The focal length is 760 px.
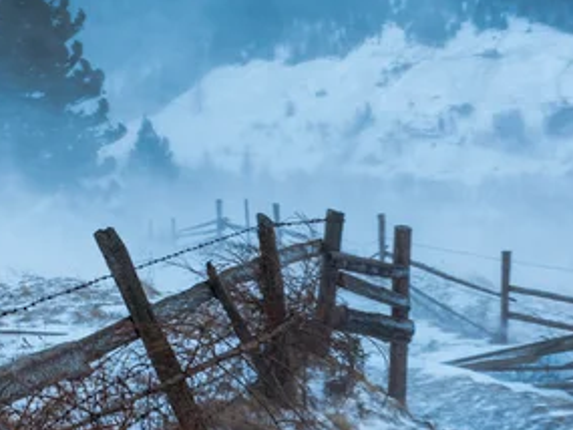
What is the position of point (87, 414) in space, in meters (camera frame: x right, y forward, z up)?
(-1.12, 4.26, -1.12)

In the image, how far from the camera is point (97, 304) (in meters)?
12.1

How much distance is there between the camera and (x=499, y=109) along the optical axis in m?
61.5

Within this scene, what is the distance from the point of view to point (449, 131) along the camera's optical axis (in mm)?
60125

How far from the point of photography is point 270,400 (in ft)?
21.4

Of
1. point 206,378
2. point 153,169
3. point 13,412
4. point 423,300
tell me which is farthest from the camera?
point 153,169

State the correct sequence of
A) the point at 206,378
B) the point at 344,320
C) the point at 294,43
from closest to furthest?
1. the point at 206,378
2. the point at 344,320
3. the point at 294,43

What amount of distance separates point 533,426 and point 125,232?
33354 mm

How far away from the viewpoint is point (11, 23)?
34.7 m

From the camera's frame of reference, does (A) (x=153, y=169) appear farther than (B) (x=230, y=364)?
Yes

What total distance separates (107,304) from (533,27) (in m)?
67.2

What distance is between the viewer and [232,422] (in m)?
6.18

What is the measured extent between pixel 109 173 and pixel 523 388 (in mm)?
30707

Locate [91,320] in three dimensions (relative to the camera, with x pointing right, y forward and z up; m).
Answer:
(-2.87, 11.10, -1.55)

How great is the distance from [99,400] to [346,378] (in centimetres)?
417

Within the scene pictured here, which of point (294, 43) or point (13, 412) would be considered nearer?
point (13, 412)

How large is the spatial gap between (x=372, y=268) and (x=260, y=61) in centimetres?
6597

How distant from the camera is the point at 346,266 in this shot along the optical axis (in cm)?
816

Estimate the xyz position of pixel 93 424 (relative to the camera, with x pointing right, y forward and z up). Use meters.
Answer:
(-1.06, 4.16, -1.14)

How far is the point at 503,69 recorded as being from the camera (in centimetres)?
6624

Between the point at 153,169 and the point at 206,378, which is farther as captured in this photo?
the point at 153,169

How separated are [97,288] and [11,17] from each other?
80.1 ft

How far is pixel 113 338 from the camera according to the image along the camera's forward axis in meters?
4.75
